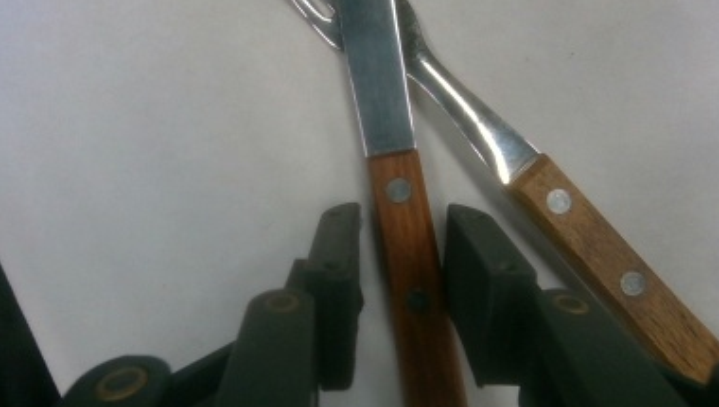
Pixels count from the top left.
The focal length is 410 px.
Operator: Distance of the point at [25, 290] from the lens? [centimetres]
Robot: 11 cm
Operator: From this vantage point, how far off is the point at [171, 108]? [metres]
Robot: 0.11 m
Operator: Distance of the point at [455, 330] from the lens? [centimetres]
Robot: 9 cm
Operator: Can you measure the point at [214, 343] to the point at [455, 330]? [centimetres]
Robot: 6 cm
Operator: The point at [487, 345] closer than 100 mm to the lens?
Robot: yes
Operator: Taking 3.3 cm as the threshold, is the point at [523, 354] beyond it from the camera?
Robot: yes
